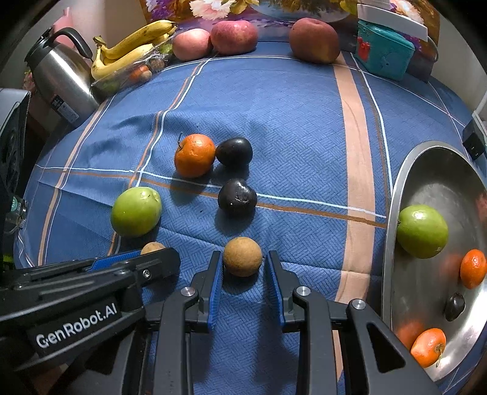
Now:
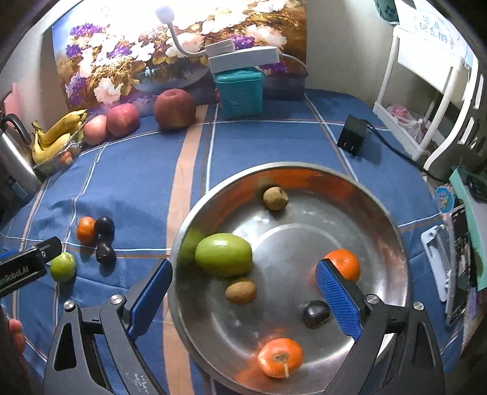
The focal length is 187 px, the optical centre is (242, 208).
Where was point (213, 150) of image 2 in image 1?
[377, 101]
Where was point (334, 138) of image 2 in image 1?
[459, 135]
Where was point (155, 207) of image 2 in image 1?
[326, 143]
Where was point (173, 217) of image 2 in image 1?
[353, 164]
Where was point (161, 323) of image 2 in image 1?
hidden
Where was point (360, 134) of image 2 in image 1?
[483, 144]
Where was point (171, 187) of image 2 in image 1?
[342, 126]
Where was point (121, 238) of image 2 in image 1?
[265, 177]
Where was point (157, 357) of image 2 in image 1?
hidden
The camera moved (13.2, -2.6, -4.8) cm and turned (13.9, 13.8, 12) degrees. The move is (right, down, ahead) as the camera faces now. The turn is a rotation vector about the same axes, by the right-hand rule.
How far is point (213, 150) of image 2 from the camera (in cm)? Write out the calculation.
Same point in image 1: (377, 101)
Lens distortion: too large to triangulate
Depth by eye ≈ 26.1 cm
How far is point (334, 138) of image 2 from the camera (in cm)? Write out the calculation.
Same point in image 1: (459, 135)
Lens distortion: too large to triangulate
Depth by eye ≈ 27.9 cm
